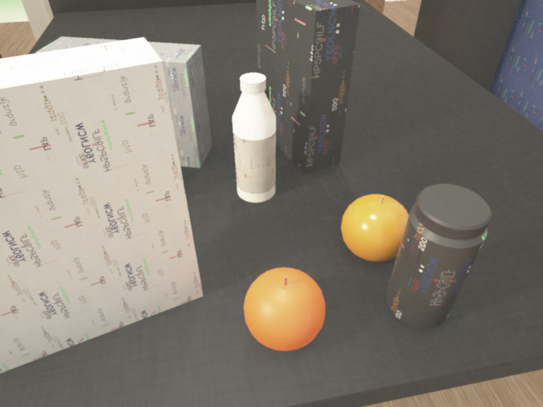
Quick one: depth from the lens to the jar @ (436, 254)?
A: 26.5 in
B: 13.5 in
B
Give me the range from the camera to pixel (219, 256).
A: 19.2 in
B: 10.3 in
A
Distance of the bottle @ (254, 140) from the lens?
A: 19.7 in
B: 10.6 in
A
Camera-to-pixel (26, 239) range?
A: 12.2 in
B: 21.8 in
A
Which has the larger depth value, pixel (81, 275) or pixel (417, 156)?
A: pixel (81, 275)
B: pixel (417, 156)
B
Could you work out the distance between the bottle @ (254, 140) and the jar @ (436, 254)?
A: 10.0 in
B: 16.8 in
A
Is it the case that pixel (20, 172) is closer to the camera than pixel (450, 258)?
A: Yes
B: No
A
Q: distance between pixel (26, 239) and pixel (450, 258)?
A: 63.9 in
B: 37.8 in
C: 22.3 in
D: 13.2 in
D
